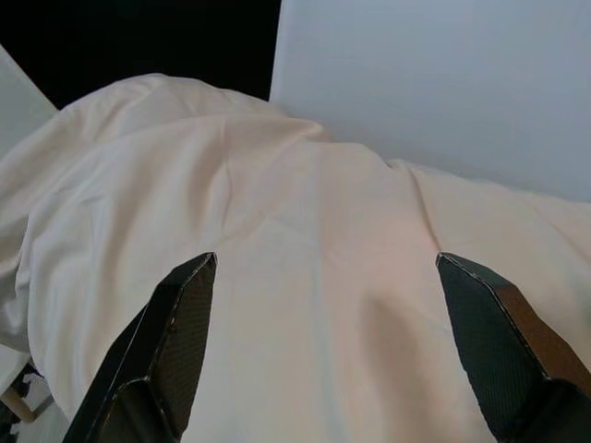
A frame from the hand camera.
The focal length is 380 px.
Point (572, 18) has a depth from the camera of 28.7 centimeters.
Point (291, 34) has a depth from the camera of 40.2 centimeters.
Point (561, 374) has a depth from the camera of 6.6 centimeters.
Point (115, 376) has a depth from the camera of 6.6 centimeters.
